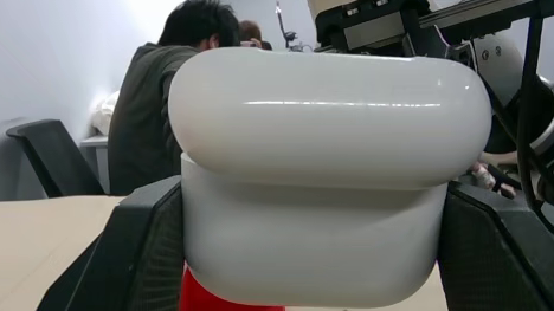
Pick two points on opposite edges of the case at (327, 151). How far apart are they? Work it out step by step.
True span ≈ 4.9 cm
Edges: (321, 307), (332, 54)
Apparent span = √((332 − 321)² + (307 − 54)²) = 253 px
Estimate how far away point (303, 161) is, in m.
0.08
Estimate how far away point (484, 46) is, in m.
0.24
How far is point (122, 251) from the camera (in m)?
0.07
